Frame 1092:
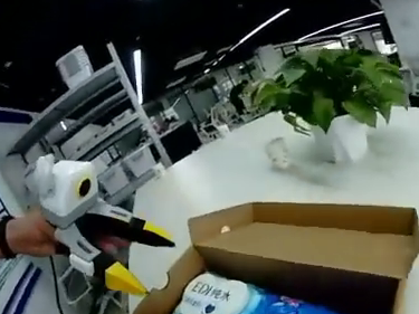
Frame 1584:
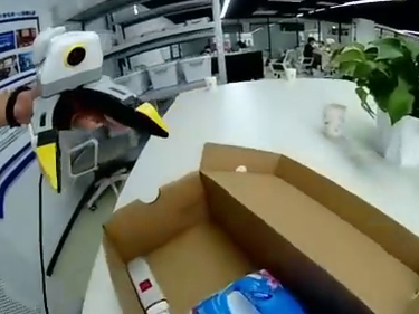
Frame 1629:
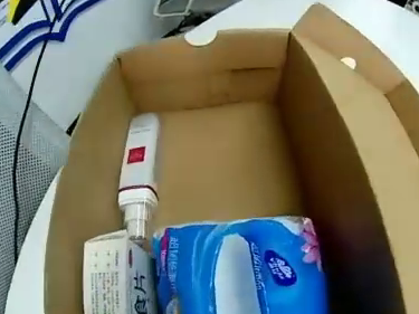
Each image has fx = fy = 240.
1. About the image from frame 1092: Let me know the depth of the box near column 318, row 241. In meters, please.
0.26
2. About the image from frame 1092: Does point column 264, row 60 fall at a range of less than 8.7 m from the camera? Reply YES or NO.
YES.
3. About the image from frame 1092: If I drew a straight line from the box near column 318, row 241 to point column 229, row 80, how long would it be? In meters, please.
6.46
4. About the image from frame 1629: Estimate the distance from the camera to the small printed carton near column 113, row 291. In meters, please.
0.10
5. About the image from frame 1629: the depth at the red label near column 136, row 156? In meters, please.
0.19
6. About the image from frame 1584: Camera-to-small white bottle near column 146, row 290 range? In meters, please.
0.23
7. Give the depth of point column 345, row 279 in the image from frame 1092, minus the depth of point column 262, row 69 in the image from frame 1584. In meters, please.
-2.47
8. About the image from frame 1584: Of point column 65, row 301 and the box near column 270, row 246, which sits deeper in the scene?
point column 65, row 301
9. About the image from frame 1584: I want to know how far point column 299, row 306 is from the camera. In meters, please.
0.16
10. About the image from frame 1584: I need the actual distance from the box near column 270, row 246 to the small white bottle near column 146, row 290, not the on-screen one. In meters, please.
0.15
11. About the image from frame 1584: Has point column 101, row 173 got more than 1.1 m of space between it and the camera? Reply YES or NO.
YES.
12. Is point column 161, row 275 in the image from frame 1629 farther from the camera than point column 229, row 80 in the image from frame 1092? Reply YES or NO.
NO.
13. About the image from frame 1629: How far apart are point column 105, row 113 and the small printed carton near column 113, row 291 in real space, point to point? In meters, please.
0.13
